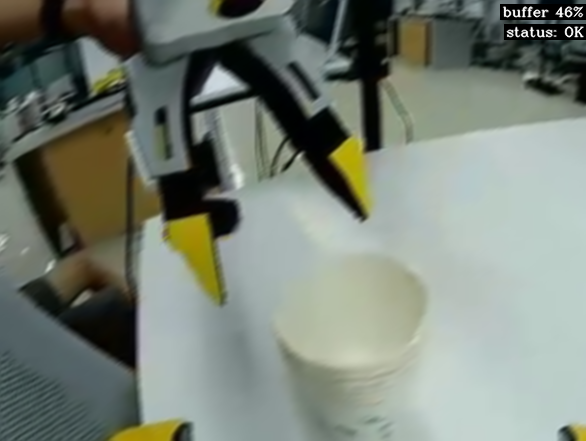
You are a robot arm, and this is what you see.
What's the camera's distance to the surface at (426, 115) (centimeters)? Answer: 255.5cm.
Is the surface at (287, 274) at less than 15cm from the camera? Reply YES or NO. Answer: NO.
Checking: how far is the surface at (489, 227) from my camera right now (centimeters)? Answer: 37.0cm.
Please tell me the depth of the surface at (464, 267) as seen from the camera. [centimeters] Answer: 32.6cm.
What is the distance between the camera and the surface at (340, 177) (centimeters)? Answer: 20.6cm.
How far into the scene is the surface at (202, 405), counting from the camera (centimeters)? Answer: 25.3cm.
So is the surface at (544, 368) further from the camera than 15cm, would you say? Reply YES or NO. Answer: YES.
